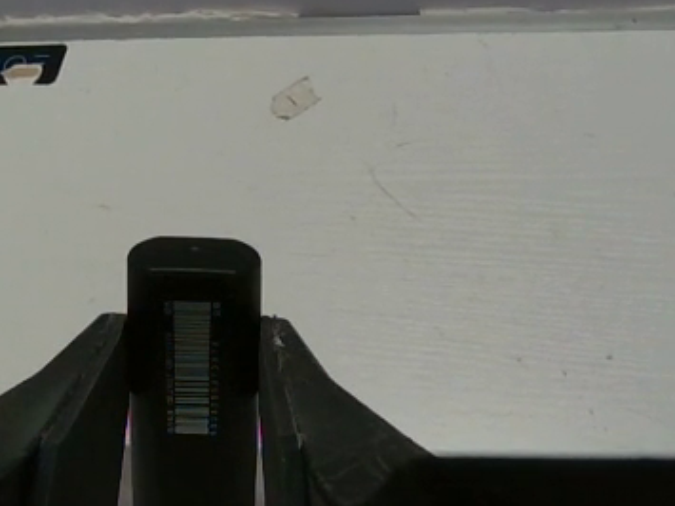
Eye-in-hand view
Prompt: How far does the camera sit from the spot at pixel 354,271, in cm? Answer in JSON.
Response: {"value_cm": 36.9}

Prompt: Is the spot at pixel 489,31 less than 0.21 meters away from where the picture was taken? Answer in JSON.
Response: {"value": false}

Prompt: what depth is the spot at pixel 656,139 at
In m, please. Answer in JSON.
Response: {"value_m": 0.397}

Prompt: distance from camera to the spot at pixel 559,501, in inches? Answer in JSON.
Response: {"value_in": 1.4}

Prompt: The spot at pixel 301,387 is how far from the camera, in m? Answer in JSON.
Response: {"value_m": 0.104}

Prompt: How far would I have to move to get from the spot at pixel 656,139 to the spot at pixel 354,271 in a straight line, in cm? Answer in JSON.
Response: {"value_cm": 16.5}

